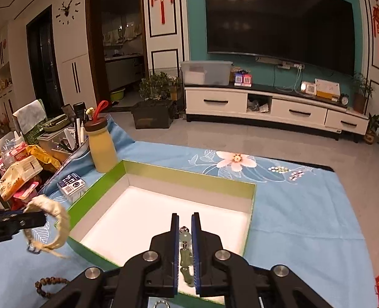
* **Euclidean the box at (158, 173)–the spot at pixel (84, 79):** 108.1 inches
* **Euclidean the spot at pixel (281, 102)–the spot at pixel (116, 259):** 71.1 inches
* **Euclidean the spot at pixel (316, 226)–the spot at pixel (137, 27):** 170.2 inches
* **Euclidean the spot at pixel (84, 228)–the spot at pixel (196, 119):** 70.4 inches
